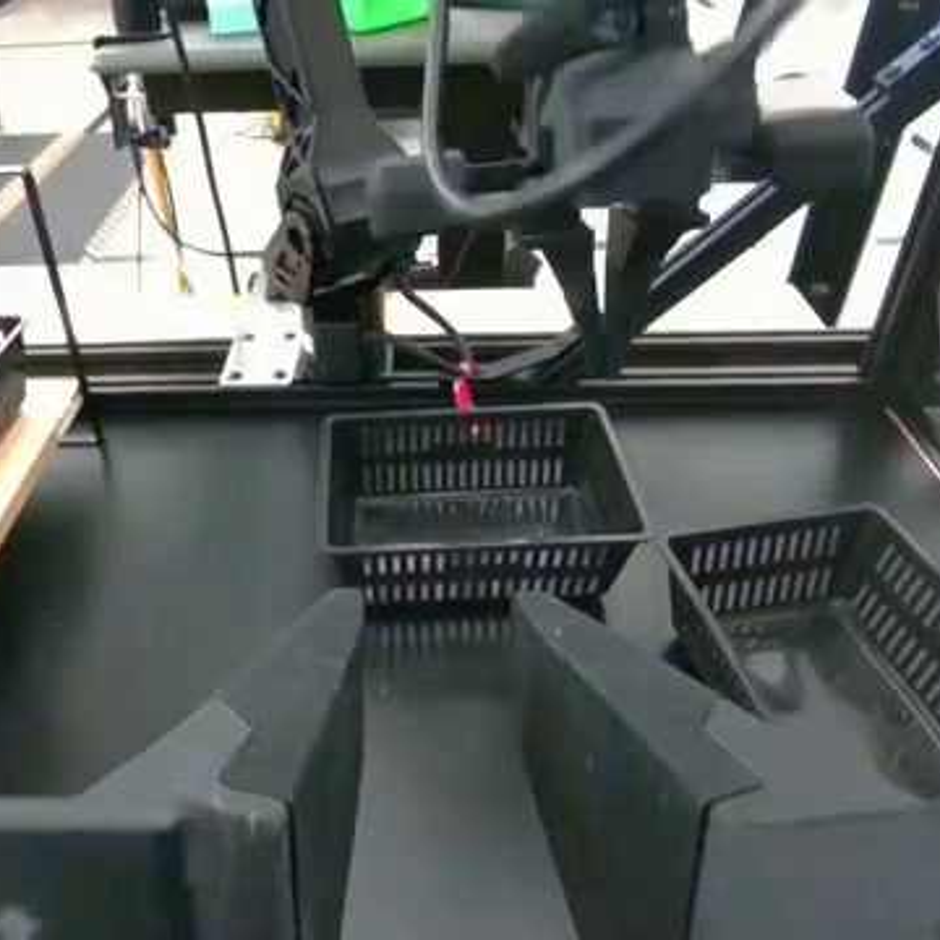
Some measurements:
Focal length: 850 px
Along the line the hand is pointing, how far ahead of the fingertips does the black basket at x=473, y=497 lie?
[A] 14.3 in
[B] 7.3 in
[A]
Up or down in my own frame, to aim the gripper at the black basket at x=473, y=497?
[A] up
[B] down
[B]
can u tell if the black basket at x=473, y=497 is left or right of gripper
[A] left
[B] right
[B]
